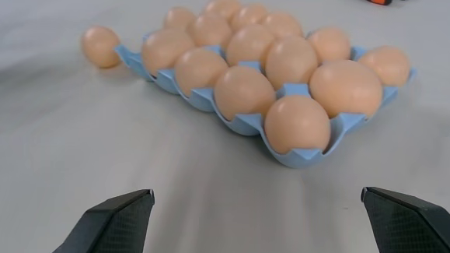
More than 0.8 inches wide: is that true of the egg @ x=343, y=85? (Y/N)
Y
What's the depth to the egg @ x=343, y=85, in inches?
8.0 inches
